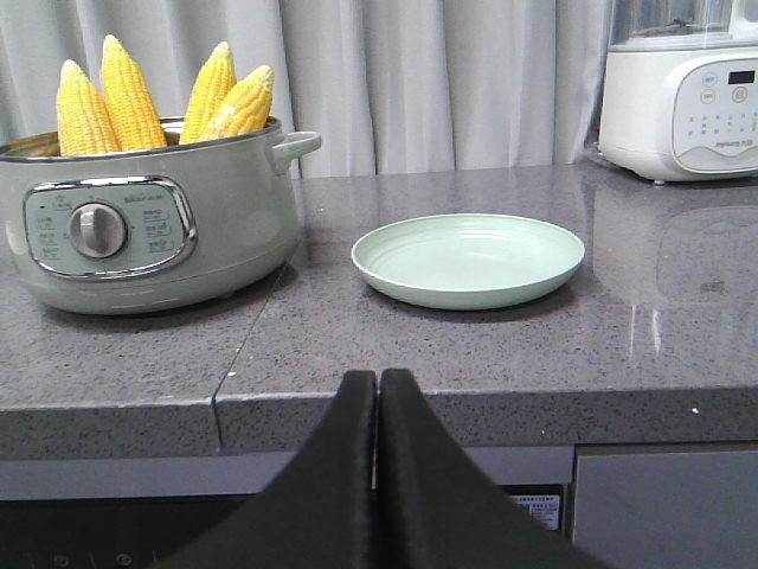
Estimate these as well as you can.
The side of the gripper that the pot at 174,225 is on is the left.
The green plate at 458,261 lies ahead of the gripper tips, along the gripper axis, by 393 millimetres.
In the left-right direction, the green plate at 458,261 is displaced from the claw by 77 millimetres right.
The approach-axis offset between the TCP and the pot at 174,225 is 311 millimetres.
